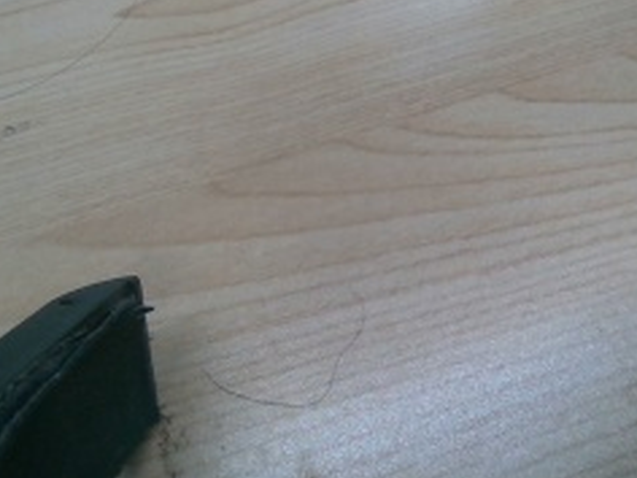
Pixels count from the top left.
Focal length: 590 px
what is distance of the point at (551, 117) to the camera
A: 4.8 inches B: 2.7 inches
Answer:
A
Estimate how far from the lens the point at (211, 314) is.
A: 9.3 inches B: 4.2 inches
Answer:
B
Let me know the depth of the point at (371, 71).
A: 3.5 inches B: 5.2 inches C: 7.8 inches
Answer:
B
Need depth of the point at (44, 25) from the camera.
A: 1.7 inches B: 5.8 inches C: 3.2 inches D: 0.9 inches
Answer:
B
